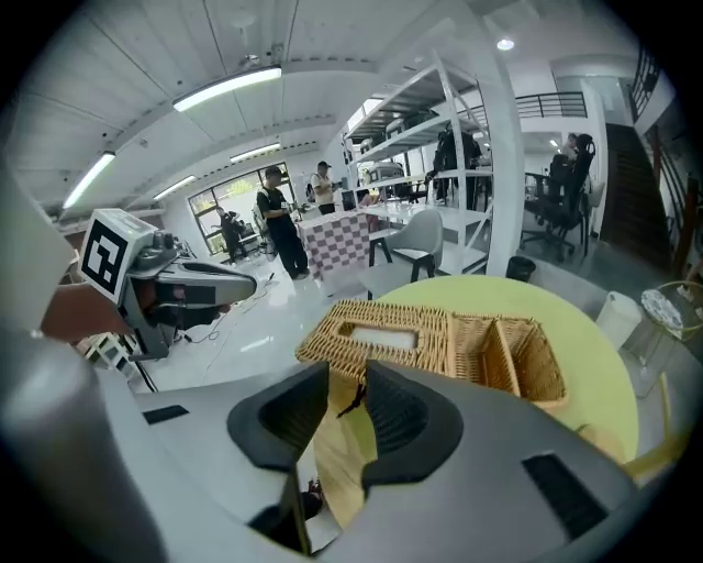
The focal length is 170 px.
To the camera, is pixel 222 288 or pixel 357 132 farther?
pixel 357 132

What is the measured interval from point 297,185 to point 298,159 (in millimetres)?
792

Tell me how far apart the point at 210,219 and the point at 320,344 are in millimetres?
6203

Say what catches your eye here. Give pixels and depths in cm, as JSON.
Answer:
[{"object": "lid", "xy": [378, 329], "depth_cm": 21.2}, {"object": "box", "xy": [439, 337], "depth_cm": 17.2}]

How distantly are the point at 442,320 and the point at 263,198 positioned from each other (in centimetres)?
220.2

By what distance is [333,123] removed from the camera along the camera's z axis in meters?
2.997

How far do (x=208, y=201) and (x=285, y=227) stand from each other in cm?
436.3

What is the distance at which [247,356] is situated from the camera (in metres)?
1.241

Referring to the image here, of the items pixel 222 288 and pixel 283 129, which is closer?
pixel 222 288

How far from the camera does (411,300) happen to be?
0.400 metres

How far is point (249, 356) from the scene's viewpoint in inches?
48.88

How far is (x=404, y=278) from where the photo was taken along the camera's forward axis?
1.006 meters

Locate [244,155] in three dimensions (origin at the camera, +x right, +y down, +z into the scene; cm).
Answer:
(-238.0, -274.8, 282.8)

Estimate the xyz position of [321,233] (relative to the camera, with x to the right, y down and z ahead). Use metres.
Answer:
(-0.274, -0.415, 1.495)

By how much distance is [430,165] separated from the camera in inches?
217.23

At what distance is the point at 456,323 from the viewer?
0.204 metres

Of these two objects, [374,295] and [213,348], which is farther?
[213,348]

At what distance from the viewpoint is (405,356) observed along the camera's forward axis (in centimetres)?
15.6
